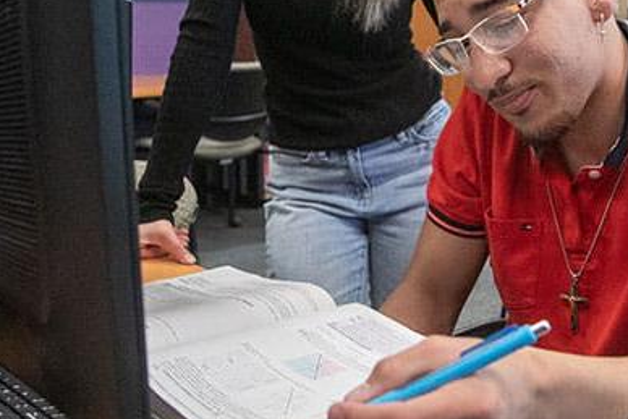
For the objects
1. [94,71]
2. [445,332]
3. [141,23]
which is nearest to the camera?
[94,71]

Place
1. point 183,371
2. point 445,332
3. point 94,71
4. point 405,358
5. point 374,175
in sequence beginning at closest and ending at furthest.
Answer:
point 94,71 → point 405,358 → point 183,371 → point 445,332 → point 374,175

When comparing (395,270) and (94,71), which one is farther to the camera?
(395,270)

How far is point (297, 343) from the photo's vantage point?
996 millimetres

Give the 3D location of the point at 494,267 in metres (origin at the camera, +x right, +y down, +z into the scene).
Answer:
(0.23, 0.07, 1.25)

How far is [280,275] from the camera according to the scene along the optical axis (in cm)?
164

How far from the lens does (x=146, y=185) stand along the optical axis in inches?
57.1

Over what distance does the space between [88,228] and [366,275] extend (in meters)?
1.13

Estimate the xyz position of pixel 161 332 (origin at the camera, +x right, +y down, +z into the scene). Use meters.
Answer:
(-0.16, 0.12, 1.05)

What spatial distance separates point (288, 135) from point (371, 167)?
15 centimetres

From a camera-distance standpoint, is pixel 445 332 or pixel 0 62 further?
pixel 445 332

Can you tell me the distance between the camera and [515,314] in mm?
1246

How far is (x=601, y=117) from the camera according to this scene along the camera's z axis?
3.68 ft

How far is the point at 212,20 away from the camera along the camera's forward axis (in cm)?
155

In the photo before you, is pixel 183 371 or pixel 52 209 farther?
pixel 183 371

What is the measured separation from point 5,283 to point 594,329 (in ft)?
2.29

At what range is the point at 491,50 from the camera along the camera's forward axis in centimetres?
106

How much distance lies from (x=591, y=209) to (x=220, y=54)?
685 mm

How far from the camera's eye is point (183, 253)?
144 cm

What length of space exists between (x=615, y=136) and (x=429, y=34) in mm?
2996

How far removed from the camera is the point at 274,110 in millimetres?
1696

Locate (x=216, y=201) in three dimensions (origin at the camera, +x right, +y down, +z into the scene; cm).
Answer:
(-52, -5, 534)

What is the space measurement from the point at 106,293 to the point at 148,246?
86 cm
